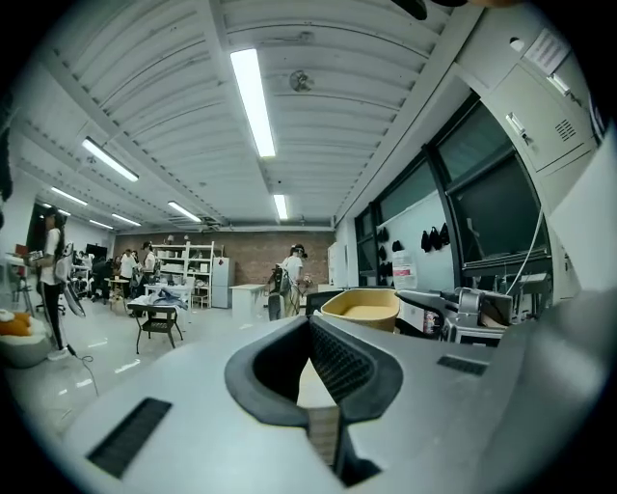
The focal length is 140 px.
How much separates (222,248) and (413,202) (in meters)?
6.343

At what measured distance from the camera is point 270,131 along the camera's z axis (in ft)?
4.910

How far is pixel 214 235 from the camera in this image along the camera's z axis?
557.4cm

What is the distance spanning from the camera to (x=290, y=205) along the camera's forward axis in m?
4.617

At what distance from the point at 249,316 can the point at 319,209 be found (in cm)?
402.7

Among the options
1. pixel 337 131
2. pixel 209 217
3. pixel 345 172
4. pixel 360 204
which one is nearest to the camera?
pixel 337 131

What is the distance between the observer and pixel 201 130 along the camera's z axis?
1639 mm

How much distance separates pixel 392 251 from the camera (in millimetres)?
2693

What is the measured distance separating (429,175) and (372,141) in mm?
1105

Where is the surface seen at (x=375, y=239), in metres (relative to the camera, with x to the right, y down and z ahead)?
(1.636, -0.152, 3.416)

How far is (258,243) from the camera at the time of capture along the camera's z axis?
570.8cm

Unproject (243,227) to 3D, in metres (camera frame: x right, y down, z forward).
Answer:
(-2.650, -0.756, 5.574)

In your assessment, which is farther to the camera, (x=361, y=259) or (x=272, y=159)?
(x=361, y=259)

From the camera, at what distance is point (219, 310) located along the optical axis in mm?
4232

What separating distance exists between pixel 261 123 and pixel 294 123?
691 mm

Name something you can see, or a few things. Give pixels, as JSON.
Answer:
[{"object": "container", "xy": [362, 307]}]

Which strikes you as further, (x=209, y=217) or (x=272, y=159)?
(x=209, y=217)

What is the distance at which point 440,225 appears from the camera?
164.1 cm
